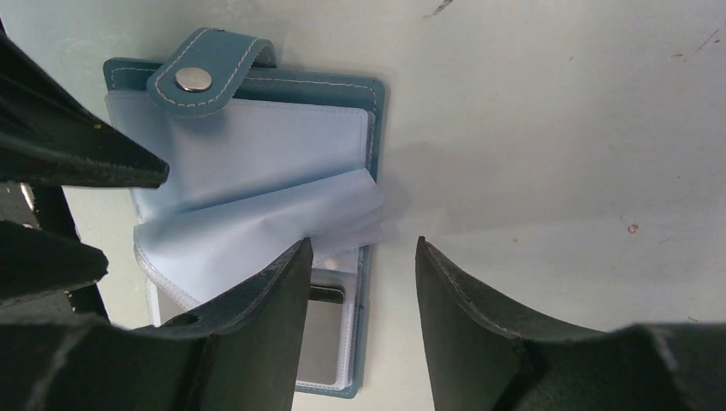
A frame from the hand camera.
Tell me how far into the scene the surface at <2, 176> sits, measured from the camera. 8.2 centimetres
Next, the distance between the surface at <360, 209> and the surface at <155, 38>. 10.1 centimetres
Estimate depth: the surface at <108, 171>. 10.3 centimetres
Estimate depth: the surface at <155, 38>. 13.8 centimetres
